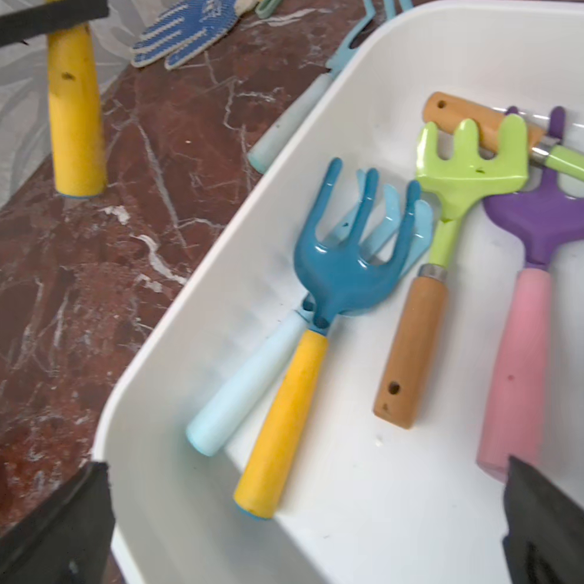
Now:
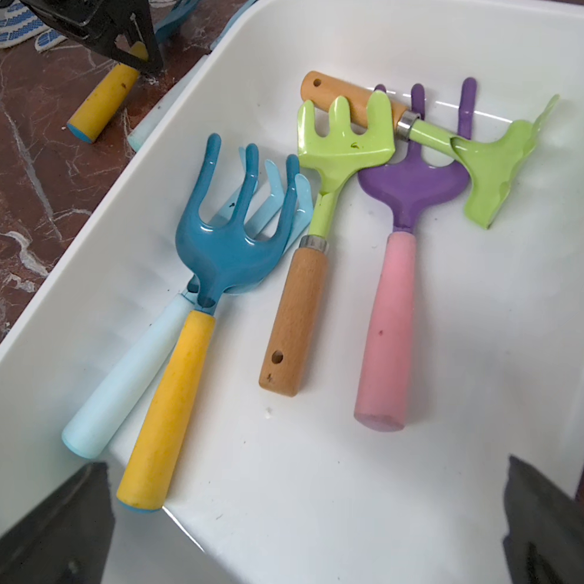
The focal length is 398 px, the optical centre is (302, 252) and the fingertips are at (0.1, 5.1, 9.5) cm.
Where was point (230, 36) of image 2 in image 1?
[355, 62]
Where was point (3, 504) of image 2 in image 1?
[138, 486]
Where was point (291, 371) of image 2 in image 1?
[407, 403]
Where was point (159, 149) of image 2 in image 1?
[285, 171]
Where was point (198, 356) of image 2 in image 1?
[312, 375]
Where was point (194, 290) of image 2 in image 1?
[309, 308]
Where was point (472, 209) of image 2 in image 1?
out of view
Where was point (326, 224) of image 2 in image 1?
[447, 252]
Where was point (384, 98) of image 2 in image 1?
[519, 122]
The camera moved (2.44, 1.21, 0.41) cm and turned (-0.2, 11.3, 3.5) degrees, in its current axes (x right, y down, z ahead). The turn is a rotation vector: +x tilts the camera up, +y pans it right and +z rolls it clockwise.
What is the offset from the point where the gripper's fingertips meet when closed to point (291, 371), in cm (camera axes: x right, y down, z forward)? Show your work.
Match in image 1: (407, 403)
Lens distortion: small
Corrected for the turn = (407, 403) rotated by (0.2, -11.3, -3.5) degrees = (335, 392)
Parallax in x = 335 − 291 = 44 px
Pixels from centre = 335 − 302 = 33 px
Depth = (focal length × move right − pixels from centre × move ahead) ÷ parallax = (398 × 2.44 − 33 × 0.41) ÷ 44 = (971.12 − 13.53) ÷ 44 = 957.59 ÷ 44 = 21.8 cm
Right of the camera ≈ -0.6 cm
Down from the camera ≈ 6.1 cm
From the fingertips = (right, down, depth) − fingertips = (-0.6, 6.1, 21.8) − (0.1, 5.1, 9.5) = (-0.7, 1.0, 12.3) cm
Between the fingers? no
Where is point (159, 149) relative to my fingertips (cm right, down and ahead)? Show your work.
Match in image 1: (285, 171)
Lens distortion: small
Corrected for the turn = (285, 171) rotated by (0.2, -11.3, -3.5) degrees = (199, 171)
Parallax in x = 199 − 159 = 40 px
Pixels from centre = 199 − 302 = -103 px
Depth = (focal length × move right − pixels from centre × move ahead) ÷ parallax = (398 × 2.44 − (-103) × 0.41) ÷ 40 = (971.12 − (-42.23)) ÷ 40 = 1013.35 ÷ 40 = 25.3 cm
Right of the camera ≈ -9.1 cm
Down from the camera ≈ -6.1 cm
From the fingertips = (right, down, depth) − fingertips = (-9.1, -6.1, 25.3) − (0.1, 5.1, 9.5) = (-9.2, -11.2, 15.8) cm
Between the fingers? no
